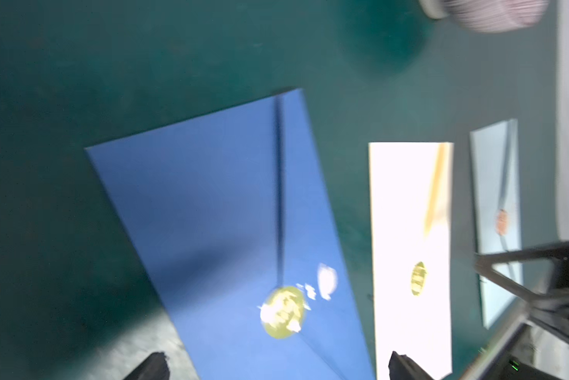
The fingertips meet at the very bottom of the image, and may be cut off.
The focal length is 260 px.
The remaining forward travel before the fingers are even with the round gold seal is 5.5 centimetres.
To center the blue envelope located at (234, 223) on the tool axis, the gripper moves 2.4 centimetres to the left and 2.6 centimetres up.
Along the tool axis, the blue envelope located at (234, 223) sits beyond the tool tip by 5.9 centimetres.
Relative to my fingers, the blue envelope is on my left.
